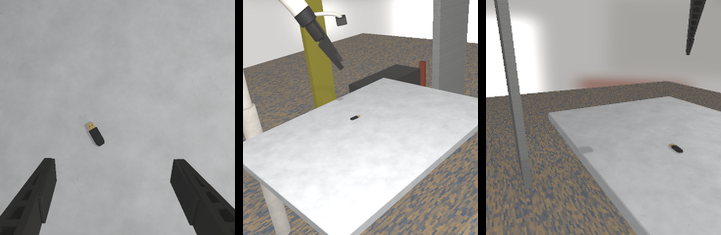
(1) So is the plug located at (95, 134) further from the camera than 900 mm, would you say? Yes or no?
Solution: no
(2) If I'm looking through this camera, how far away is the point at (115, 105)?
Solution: ~394 mm
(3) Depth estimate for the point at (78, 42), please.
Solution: ~403 mm
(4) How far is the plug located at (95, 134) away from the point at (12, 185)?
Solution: ~177 mm
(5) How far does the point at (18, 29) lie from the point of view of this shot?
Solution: ~402 mm
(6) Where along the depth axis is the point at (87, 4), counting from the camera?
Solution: ~411 mm
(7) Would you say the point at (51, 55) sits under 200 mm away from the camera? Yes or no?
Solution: no
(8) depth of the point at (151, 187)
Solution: ~383 mm
